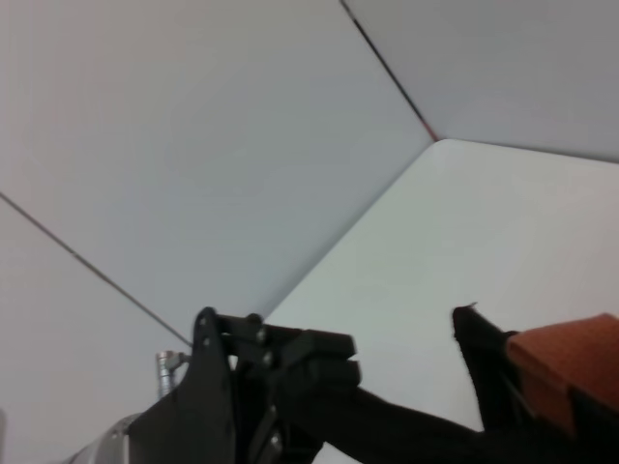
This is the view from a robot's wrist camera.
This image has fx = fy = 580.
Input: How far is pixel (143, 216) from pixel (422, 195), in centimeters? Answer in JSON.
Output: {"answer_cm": 31.8}
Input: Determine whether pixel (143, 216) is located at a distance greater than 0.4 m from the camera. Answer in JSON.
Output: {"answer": true}
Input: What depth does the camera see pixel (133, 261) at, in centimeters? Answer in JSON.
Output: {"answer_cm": 64.0}
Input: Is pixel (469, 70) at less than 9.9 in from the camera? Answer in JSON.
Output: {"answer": false}
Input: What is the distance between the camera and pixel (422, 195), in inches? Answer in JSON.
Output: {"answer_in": 27.2}
